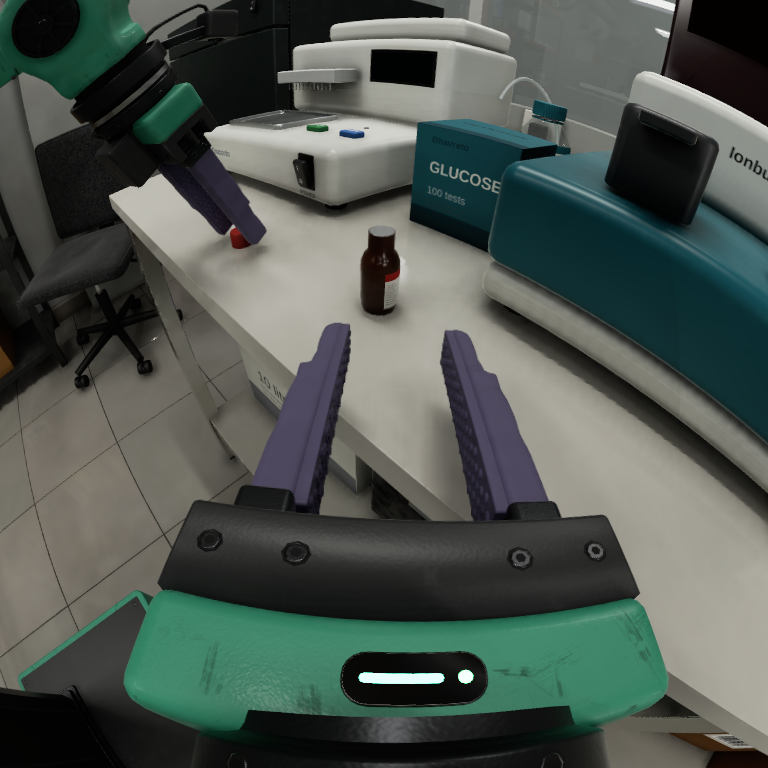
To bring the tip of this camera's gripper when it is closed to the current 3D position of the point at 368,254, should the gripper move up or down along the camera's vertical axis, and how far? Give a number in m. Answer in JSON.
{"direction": "up", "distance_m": 0.058}

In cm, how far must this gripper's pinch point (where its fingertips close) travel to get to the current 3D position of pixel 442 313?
9.0

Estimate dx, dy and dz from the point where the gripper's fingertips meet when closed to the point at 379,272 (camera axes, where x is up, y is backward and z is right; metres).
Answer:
(0.048, -0.048, -0.008)

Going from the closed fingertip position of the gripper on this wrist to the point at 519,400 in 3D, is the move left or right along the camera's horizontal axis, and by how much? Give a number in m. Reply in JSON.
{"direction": "right", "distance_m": 0.069}

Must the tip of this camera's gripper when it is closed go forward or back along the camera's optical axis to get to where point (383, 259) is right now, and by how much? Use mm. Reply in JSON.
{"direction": "forward", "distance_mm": 45}

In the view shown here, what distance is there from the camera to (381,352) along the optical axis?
8.60 inches

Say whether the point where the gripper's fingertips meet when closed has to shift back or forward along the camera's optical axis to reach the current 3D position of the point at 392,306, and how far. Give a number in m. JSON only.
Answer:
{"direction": "forward", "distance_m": 0.072}

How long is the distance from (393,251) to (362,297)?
3.8 centimetres

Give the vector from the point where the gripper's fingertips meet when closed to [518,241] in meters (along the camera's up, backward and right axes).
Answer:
(0.065, -0.033, 0.073)

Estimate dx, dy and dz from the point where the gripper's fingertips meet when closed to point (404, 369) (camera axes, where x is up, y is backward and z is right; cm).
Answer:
(-1.0, -4.3, 0.6)

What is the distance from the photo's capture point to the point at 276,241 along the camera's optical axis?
0.31 meters

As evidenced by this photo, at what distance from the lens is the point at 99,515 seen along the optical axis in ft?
2.80

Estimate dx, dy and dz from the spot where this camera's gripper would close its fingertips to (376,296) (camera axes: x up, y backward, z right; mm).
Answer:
(36, -62, -10)

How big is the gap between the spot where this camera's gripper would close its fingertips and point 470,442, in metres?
0.07

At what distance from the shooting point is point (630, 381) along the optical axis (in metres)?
0.19

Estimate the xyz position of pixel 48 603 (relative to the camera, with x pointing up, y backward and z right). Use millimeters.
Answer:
(-629, -639, -961)

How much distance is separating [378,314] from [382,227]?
0.185 ft

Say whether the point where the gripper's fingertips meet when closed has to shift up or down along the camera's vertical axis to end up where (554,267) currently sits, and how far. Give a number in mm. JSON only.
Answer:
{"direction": "up", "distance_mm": 48}

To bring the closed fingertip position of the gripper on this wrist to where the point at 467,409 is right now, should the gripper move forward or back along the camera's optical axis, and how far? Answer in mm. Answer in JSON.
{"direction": "back", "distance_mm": 54}

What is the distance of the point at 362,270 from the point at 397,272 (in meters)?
0.02
